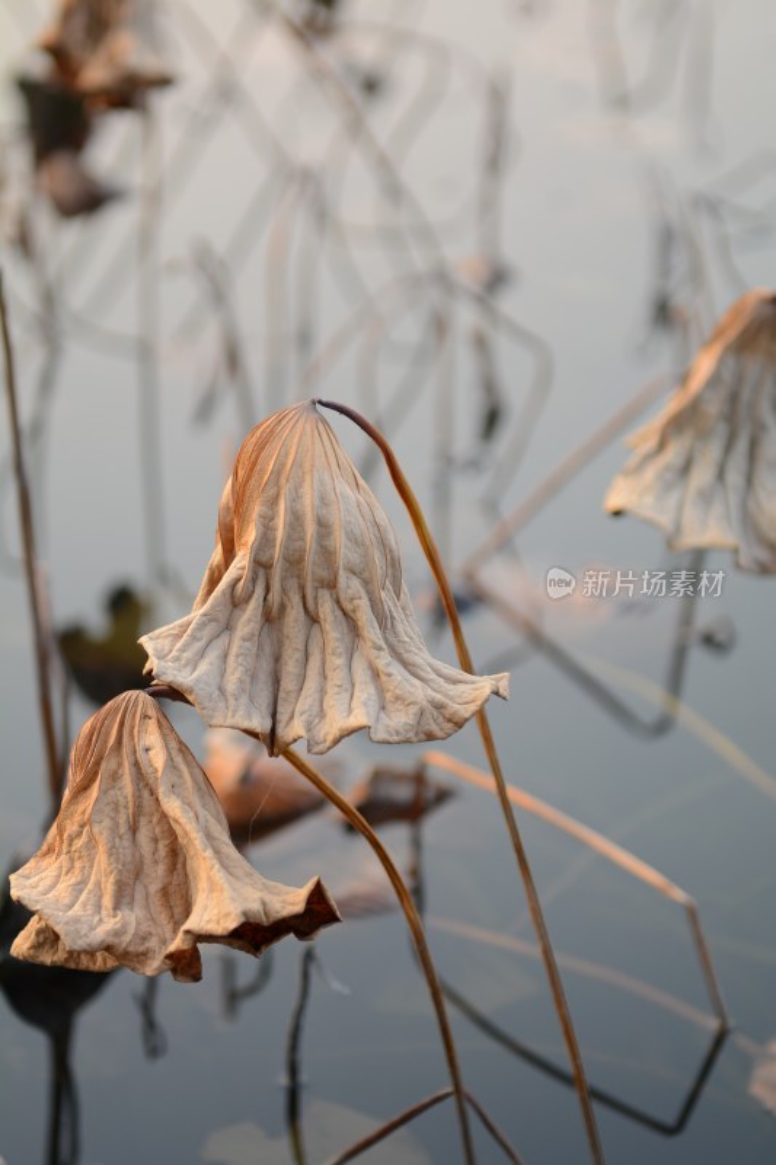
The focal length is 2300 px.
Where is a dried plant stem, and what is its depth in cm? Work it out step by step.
Pixel: (497, 773)
Opposite edges: (345, 407), (602, 1158)
Size in the image = sqrt((602 - 345)^2 + (1158 - 407)^2) = 794 px
Actual size ≈ 49.8 cm
Depth = focal length * actual size / size in the image = 2300 * 49.8 / 794 = 144.3 cm
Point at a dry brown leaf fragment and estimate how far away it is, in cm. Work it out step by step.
Pixel: (310, 607)
Opposite edges: (246, 439), (371, 739)
Size in the image = sqrt((371 - 246)^2 + (739 - 439)^2) = 325 px
Actual size ≈ 17.9 cm
Depth = focal length * actual size / size in the image = 2300 * 17.9 / 325 = 126.7 cm
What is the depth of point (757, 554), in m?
1.586
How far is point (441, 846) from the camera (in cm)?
198.0
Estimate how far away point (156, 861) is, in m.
1.278
